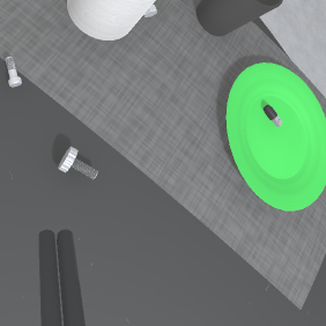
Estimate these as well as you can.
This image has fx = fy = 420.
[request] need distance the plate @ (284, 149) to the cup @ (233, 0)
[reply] 19.4cm.
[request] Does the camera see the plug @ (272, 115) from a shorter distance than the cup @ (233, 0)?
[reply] No.
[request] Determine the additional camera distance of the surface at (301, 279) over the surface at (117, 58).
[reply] 7.0cm.
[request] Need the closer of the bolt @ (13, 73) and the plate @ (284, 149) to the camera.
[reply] The bolt.
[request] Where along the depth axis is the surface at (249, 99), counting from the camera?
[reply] 50.2cm.
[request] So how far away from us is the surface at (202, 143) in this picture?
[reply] 46.6cm.
